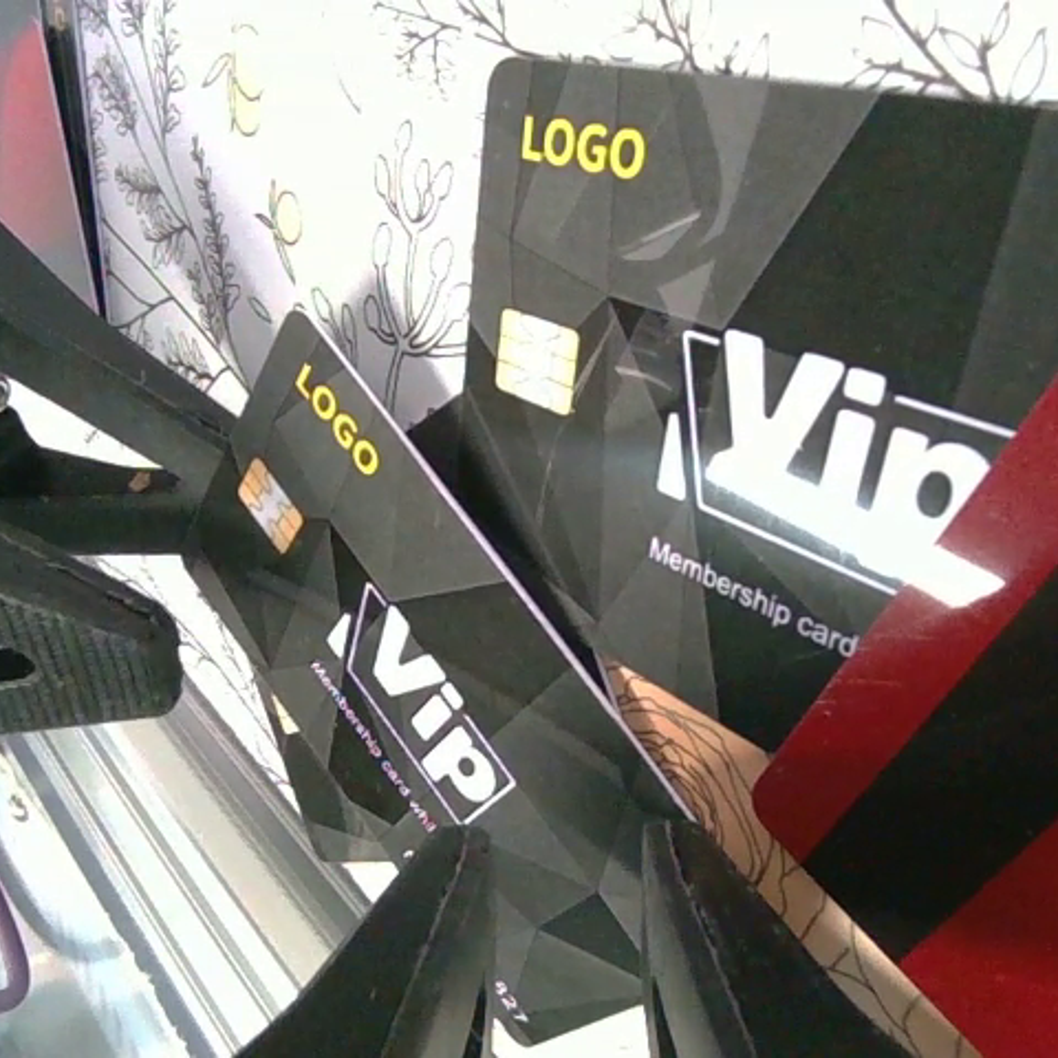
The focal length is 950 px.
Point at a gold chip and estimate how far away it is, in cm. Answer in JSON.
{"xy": [536, 351], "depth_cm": 9.7}
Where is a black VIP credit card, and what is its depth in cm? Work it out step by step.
Location: (803, 270)
Edge pixels: (799, 718), (862, 91)
Apparent size = √((862 - 799)² + (718 - 91)²) = 630 px
Actual size ≈ 5.0 cm
Depth = focal length · actual size / apparent size = 950 · 5.0 / 630 = 7.5 cm
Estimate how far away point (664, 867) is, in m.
0.08
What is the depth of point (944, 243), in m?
0.07
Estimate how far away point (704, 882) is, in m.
0.08
